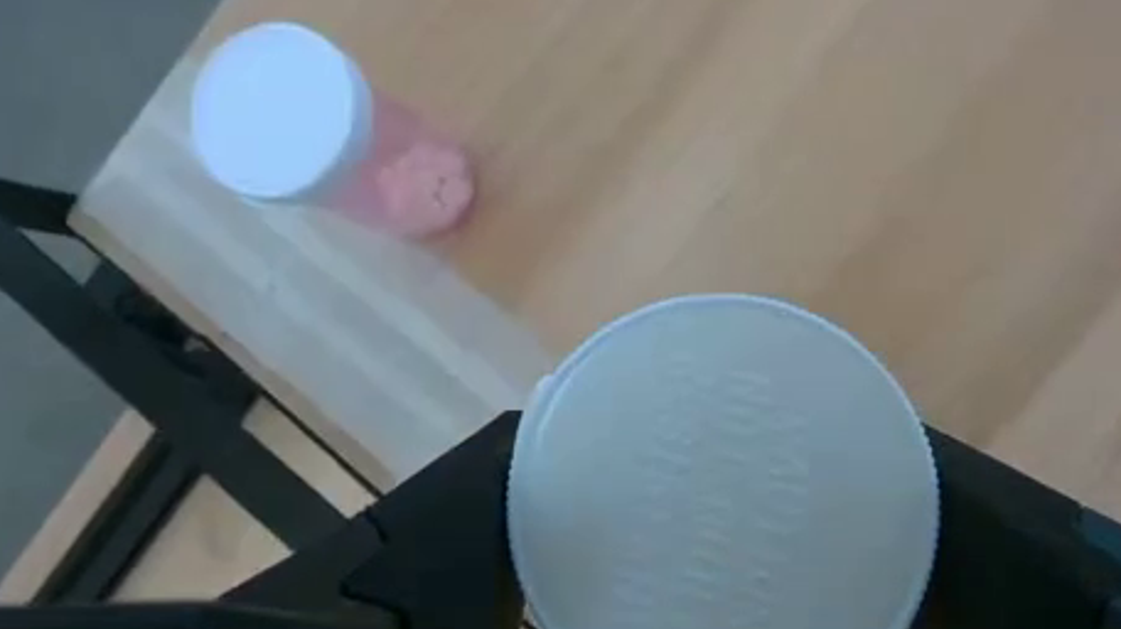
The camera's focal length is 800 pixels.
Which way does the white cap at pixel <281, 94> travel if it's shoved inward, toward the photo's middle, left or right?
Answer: right
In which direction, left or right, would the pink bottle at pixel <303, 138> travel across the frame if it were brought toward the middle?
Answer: right
